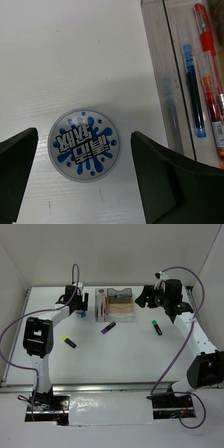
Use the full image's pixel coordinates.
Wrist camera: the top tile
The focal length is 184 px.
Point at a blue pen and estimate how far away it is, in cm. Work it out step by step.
Position in the image: (192, 88)
Edges: (183, 24), (203, 137)
Span in pixels = √((203 − 183)² + (137 − 24)²) = 115 px
True span ≈ 14.2 cm
Distance = focal length × true span ÷ span in pixels = 184 × 14.2 ÷ 115 = 22.7 cm
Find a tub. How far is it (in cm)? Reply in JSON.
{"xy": [84, 145], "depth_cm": 15.7}
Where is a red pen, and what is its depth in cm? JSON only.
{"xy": [213, 65], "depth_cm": 21.7}
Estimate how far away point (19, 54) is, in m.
0.233
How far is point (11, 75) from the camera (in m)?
0.233
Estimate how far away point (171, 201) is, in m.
0.074
